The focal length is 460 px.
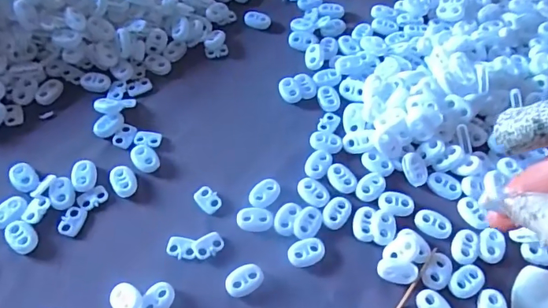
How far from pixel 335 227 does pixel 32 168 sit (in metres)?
0.201

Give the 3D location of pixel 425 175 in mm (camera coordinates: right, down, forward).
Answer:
(101, 14, 306)

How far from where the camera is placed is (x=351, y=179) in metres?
0.302

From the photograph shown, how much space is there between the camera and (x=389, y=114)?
31.6cm

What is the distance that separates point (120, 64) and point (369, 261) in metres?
0.229

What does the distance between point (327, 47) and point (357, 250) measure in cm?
16.8

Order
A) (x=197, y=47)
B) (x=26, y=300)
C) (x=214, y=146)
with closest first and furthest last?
(x=26, y=300) → (x=214, y=146) → (x=197, y=47)

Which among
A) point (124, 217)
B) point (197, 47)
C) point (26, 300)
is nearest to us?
point (26, 300)

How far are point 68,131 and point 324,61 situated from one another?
0.196 m

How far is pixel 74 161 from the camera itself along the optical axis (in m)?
0.302

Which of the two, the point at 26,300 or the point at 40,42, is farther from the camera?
the point at 40,42

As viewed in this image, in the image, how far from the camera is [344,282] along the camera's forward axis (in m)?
0.270

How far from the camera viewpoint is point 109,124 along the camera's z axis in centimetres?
31.8

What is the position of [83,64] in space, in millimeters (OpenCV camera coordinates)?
(-147, -69, 351)

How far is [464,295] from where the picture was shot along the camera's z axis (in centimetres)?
26.6

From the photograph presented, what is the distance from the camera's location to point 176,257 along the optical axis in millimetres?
273

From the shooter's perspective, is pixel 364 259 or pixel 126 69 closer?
pixel 364 259

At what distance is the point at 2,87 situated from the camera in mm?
322

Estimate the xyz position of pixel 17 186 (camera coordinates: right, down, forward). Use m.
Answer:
(-0.163, 0.021, 0.289)

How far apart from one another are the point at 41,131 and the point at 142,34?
104 millimetres

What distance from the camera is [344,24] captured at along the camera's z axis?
0.379 metres

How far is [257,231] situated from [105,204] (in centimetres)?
10.1

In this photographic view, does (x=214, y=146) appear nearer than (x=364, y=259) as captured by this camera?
No
